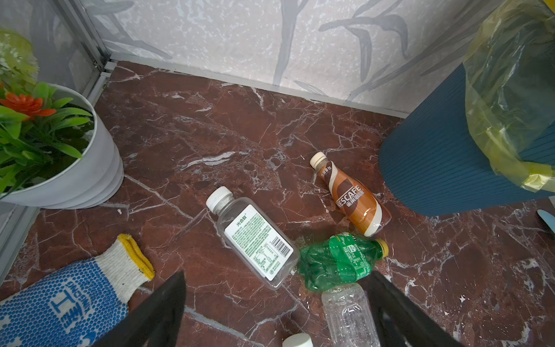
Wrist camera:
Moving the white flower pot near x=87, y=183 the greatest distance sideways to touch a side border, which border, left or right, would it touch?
right

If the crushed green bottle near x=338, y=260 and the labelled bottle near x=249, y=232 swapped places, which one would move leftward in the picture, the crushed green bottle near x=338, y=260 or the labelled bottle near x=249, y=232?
the crushed green bottle

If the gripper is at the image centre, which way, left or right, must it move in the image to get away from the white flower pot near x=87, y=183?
right

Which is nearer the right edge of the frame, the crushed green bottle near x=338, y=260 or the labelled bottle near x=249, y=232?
the crushed green bottle

